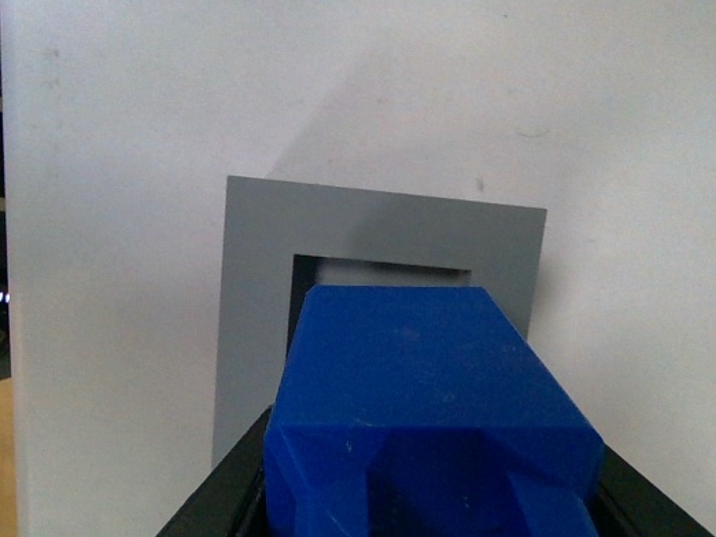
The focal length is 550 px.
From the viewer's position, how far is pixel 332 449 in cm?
6.8

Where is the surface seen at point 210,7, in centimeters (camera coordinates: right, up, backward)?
(-5.8, 10.3, -21.9)

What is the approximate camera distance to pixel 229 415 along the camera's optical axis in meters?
0.153

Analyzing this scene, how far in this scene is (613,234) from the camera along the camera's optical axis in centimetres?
24.3

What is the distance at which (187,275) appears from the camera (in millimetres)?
228

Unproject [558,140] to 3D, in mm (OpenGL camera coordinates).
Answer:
(86, 54, -237)

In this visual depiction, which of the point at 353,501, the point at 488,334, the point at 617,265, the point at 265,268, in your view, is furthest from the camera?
the point at 617,265

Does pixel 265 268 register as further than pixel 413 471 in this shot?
Yes

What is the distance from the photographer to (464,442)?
2.69 inches

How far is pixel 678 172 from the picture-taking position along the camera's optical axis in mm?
244

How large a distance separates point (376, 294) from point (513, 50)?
0.158 metres

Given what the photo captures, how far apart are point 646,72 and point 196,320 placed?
0.721 ft

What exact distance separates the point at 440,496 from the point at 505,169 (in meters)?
0.188

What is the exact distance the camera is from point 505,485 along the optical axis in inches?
2.71

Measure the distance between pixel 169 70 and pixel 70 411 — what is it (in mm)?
148

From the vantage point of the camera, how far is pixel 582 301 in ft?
0.803

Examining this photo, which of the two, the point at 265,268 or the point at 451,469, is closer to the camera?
the point at 451,469

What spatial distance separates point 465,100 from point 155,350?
167 mm

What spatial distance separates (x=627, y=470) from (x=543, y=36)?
0.669 feet

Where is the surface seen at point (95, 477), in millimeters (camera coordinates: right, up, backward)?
(-115, -91, -233)

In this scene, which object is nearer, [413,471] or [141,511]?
[413,471]

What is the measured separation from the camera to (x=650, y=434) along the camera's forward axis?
0.254 meters

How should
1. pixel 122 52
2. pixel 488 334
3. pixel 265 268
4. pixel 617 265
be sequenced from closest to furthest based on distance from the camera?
pixel 488 334, pixel 265 268, pixel 122 52, pixel 617 265
